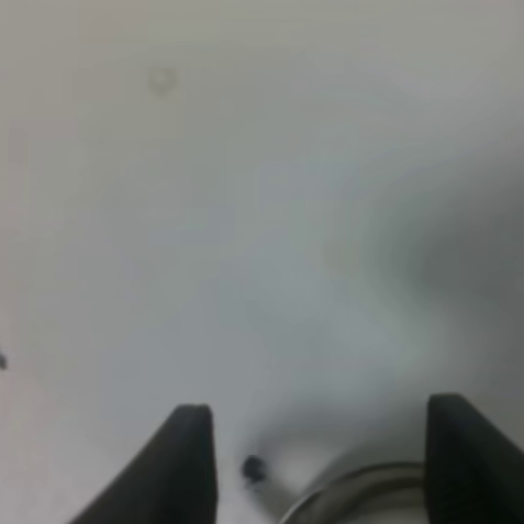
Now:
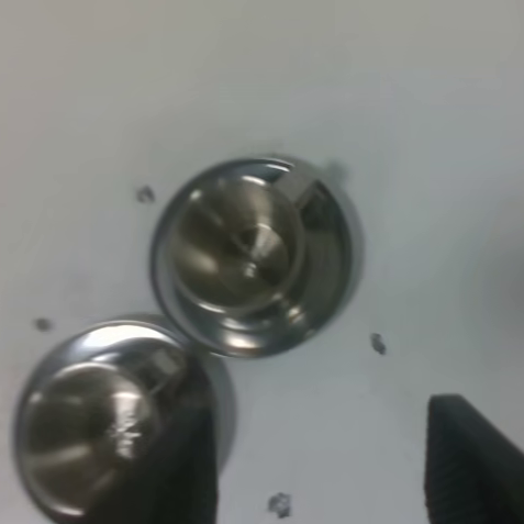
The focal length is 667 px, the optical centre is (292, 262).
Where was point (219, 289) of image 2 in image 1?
out of view
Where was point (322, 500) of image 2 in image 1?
out of view
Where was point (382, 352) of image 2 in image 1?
[3, 366]
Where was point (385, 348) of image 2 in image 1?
[5, 361]
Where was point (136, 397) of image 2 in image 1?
out of view
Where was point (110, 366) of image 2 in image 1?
out of view
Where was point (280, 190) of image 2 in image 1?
out of view
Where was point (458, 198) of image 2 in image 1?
[65, 132]
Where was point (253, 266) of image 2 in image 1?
out of view
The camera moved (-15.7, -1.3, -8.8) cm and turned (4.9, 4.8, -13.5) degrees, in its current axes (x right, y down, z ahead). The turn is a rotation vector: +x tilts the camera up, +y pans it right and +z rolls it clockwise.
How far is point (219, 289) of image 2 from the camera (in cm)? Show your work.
Same point in image 1: out of view, so can't triangulate
Depth ≈ 27.6 cm
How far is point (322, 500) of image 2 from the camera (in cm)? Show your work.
Same point in image 1: out of view, so can't triangulate
Depth ≈ 28.6 cm
